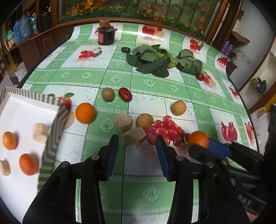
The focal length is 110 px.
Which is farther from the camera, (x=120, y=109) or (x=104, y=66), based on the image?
(x=104, y=66)

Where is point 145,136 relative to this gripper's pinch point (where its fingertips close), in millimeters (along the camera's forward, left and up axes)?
(26, -13, -1)

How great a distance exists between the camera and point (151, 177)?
126 millimetres

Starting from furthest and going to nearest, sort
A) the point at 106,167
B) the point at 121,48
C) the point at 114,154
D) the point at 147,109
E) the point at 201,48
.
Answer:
the point at 201,48 > the point at 121,48 > the point at 147,109 > the point at 114,154 > the point at 106,167

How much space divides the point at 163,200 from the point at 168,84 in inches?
8.98

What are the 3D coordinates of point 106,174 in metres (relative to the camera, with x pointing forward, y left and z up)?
(0.067, 0.022, -0.046)

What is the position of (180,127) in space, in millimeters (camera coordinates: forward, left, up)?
(176, -76, -25)

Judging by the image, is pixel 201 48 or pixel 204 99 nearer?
pixel 204 99

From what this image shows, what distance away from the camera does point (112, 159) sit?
8.8 cm

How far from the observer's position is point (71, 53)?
250mm

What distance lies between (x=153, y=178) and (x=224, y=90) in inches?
15.63

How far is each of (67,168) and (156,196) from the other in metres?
0.120

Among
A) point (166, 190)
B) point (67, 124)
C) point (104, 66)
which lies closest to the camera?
point (166, 190)

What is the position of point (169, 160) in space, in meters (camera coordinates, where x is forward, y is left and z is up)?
(0.076, -0.026, -0.038)

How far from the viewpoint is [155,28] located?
0.320 metres

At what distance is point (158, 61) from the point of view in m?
0.233

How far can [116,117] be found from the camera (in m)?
0.148

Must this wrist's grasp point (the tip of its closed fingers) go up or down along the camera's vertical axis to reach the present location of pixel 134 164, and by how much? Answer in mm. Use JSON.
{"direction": "down", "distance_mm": 36}

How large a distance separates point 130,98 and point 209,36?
141.1 cm

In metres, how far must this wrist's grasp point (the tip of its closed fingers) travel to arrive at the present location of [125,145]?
0.024

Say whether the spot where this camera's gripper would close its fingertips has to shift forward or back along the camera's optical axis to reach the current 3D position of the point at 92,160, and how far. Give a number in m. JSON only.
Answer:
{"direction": "back", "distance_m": 0.057}

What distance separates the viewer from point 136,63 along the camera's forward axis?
0.241 meters

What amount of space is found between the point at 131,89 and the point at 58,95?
0.488 feet

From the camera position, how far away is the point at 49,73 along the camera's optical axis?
7.57 inches

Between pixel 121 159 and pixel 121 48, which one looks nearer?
pixel 121 159

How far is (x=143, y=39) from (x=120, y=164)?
419 millimetres

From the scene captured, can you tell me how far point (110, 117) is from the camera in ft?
0.537
